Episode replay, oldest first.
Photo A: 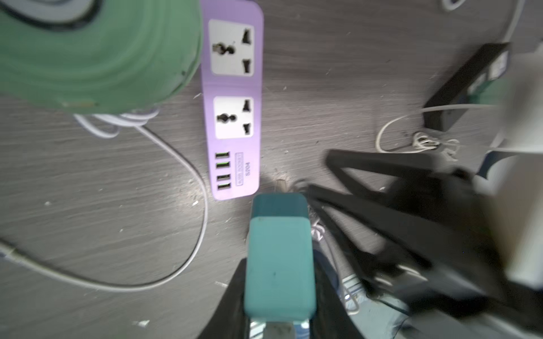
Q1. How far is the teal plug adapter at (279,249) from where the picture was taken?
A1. The depth is 69 millimeters.

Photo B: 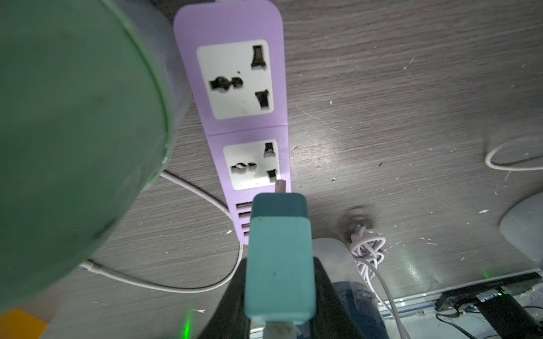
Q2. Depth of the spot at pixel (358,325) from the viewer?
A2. 158 millimeters.

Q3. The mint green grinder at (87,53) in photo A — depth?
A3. 55 millimeters from the camera.

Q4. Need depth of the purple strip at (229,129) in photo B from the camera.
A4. 102 millimeters or so.

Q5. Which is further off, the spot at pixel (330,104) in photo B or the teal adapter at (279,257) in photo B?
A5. I'd go with the spot at pixel (330,104) in photo B.

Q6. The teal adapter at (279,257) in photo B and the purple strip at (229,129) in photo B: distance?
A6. Around 65 millimeters, point to point.

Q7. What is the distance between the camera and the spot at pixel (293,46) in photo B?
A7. I'd estimate 117 millimeters.

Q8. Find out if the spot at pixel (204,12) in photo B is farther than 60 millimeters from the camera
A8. yep

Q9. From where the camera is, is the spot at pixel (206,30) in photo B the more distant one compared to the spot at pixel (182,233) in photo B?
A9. nope

